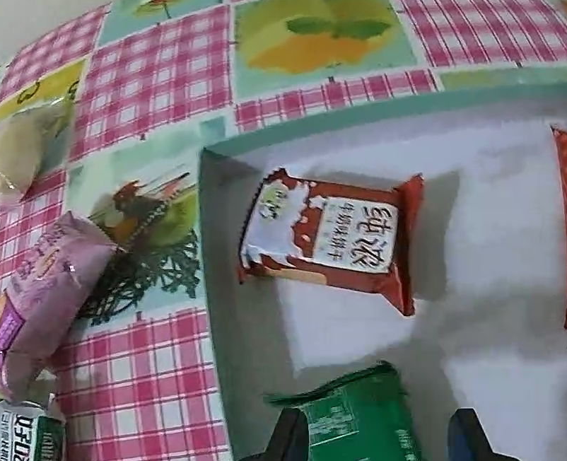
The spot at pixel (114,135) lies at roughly 28 cm from the camera.
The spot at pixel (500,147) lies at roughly 21 cm from the camera.
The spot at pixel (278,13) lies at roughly 30 cm from the camera.
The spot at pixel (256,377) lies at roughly 18 cm from the camera.
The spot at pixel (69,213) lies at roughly 23 cm from the camera.
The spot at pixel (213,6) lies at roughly 33 cm from the camera.
